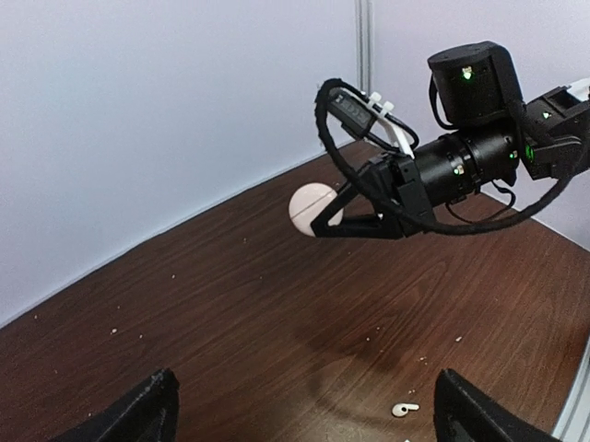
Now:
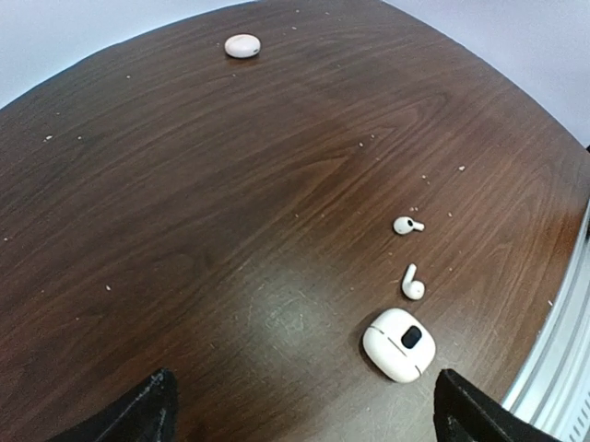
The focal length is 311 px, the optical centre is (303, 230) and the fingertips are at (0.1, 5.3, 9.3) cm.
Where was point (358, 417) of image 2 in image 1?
out of view
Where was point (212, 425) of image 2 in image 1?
out of view
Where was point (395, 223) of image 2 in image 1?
[393, 409]
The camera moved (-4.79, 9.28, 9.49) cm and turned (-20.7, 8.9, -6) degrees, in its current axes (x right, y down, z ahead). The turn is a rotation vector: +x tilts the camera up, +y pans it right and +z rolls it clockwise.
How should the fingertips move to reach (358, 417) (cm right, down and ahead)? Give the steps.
Same point in image 1: out of view, so can't triangulate
Depth by eye ~ 19.3 cm
Right of the camera ~ 3.9 cm
Down from the camera ~ 13.4 cm
Offset = (right, down, depth) - fingertips = (3.9, 13.4, 19.3) - (0.1, 5.3, 9.3) = (3.8, 8.1, 10.0) cm
Is that point where the fingertips would close? no
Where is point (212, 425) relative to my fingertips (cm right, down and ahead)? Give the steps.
Same point in image 1: out of view, so can't triangulate
Depth by eye ~ 18.0 cm
Right of the camera ~ -6.3 cm
Down from the camera ~ 13.5 cm
Offset = (right, down, depth) - fingertips = (-6.3, 13.5, 18.0) - (0.1, 5.3, 9.3) = (-6.4, 8.2, 8.7) cm
Is that point where the fingertips would close? no
